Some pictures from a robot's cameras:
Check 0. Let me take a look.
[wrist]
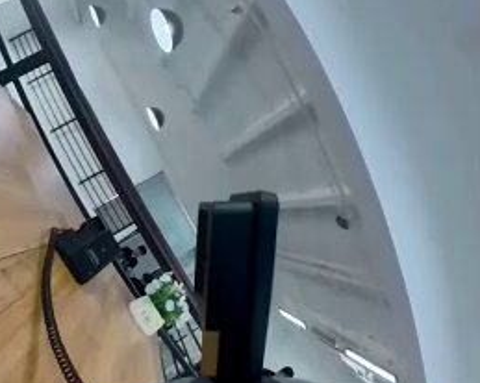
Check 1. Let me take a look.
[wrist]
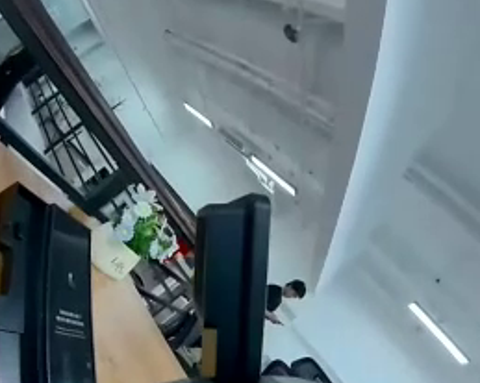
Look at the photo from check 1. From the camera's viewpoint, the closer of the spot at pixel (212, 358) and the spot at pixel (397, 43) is the spot at pixel (212, 358).
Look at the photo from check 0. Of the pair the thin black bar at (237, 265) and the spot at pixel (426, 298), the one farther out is the spot at pixel (426, 298).
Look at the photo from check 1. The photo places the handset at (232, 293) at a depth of 0.09m.
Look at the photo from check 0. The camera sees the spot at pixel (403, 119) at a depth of 1.70m.
